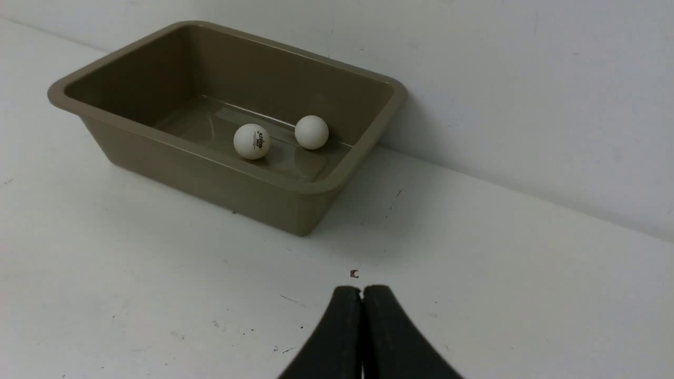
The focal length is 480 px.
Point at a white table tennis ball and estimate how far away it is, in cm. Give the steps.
Position in the image: (312, 132)
Edge pixels: (311, 115), (311, 149)
Apparent size = 149 - 115 = 34 px
True size ≈ 3.9 cm
Depth = focal length · true size / apparent size = 480 · 3.9 / 34 = 55.1 cm
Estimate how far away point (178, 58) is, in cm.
59.1
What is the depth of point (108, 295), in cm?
40.0
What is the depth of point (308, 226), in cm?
45.9
